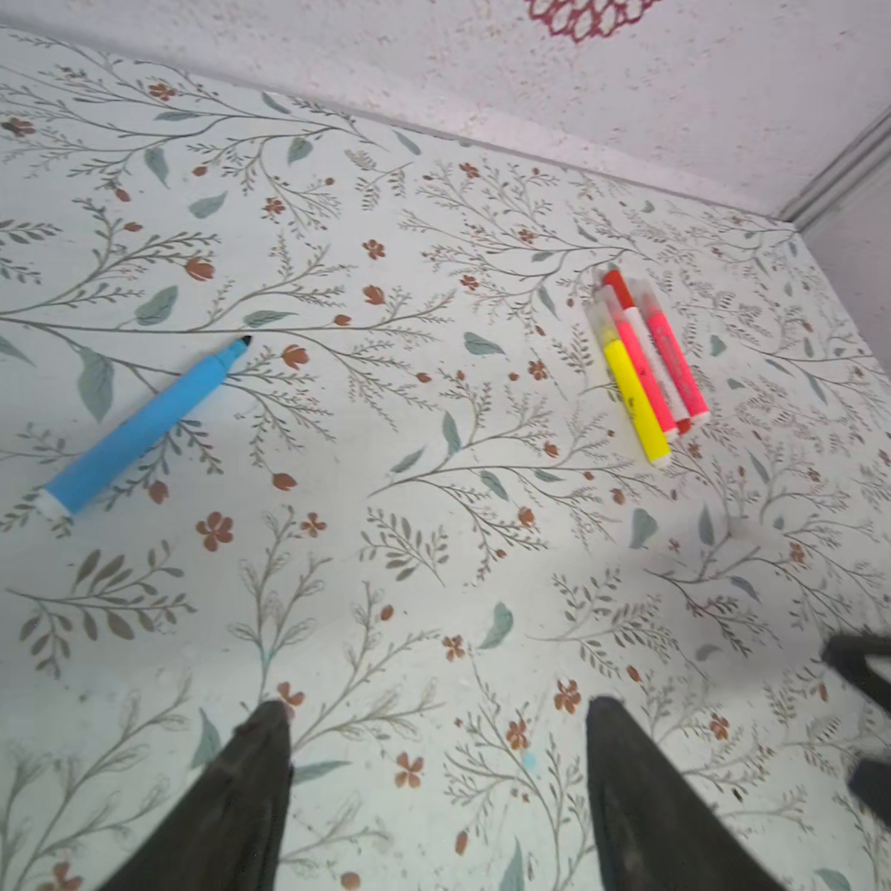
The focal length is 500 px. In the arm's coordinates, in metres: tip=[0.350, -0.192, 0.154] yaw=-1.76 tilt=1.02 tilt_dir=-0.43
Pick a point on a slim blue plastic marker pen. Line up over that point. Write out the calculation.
Slim blue plastic marker pen: at (143, 428)
Where the gripper would land: (314, 737)
Offset right in the picture ≈ -0.094 m
Offset up in the picture ≈ 0.120 m
Picture right, in the arm's axes = (cos(yaw), sin(yaw)) = (cos(-1.76), sin(-1.76)) = (-0.188, -0.982)
Picture up, in the arm's axes = (-sin(yaw), cos(yaw)) = (0.982, -0.188)
Move = offset right × picture right + offset up × picture up = -0.094 × (-0.188, -0.982) + 0.120 × (0.982, -0.188) = (0.136, 0.070) m
Goal = tip + move = (0.350, -0.192) + (0.136, 0.070) = (0.486, -0.122) m
Length of the move = √(0.136² + 0.070²) = 0.153 m
Lined up before moving (within 0.02 m)? 0.153 ≥ 0.02, so no
